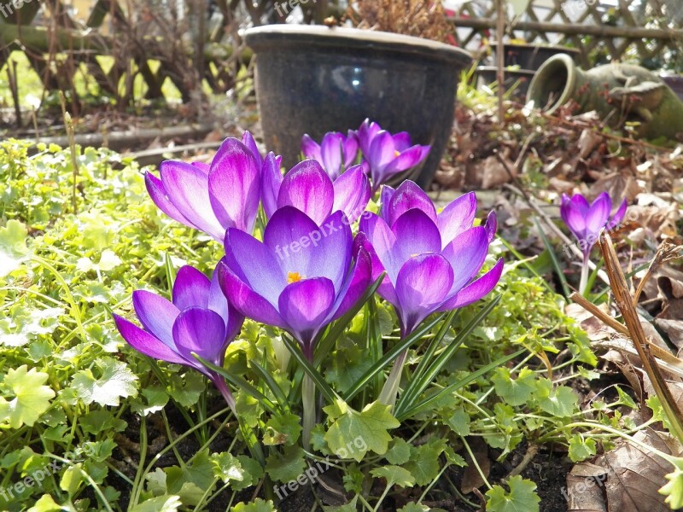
Prompt: Distance of the grass blade at pixel (458, 384) from the lens, in metres?
Response: It's roughly 0.411 metres from the lens.

Prompt: Please estimate the real-world length of the crocus petal at pixel (235, 185), taking its longest visible dimension. Measure in metres.
Response: 0.038 metres or so.

Prompt: How much is the width of the crocus cluster at pixel (306, 247), in metres?
Response: Around 0.161 metres, I'd say.

Prompt: Exceeds 0.03 metres in width: the purple crocus flower at pixel (427, 253)?
Response: yes

